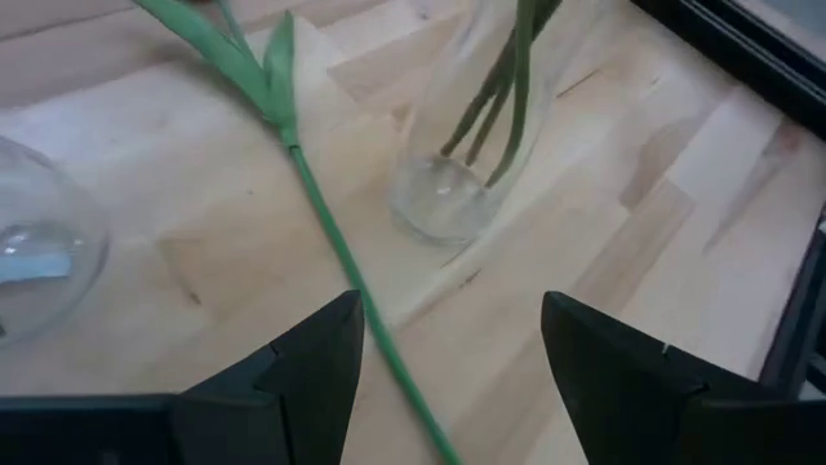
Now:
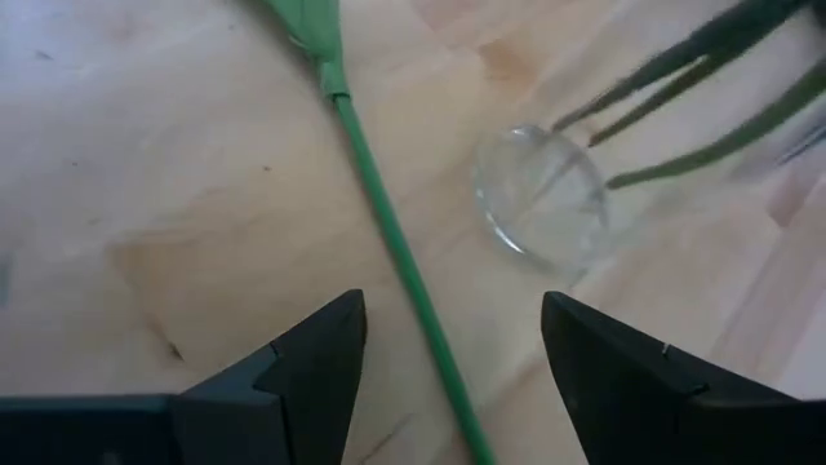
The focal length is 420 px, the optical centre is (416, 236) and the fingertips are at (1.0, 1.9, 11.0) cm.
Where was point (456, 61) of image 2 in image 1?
[374, 120]
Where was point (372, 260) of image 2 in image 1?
[318, 244]
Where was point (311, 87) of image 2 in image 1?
[276, 142]
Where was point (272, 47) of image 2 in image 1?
[251, 121]
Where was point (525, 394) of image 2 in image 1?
[428, 319]
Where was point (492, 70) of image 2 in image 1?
[400, 123]
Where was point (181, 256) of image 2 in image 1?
[200, 246]
